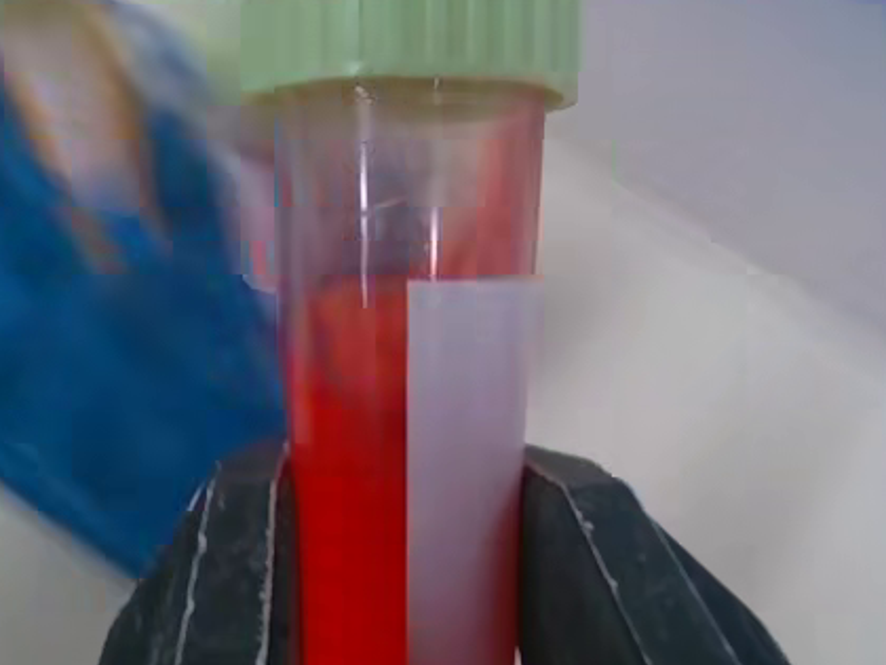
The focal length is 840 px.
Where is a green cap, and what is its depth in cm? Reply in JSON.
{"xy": [376, 7], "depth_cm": 7.1}
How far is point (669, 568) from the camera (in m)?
0.07
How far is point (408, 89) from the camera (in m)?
0.07
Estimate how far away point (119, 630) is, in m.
0.07
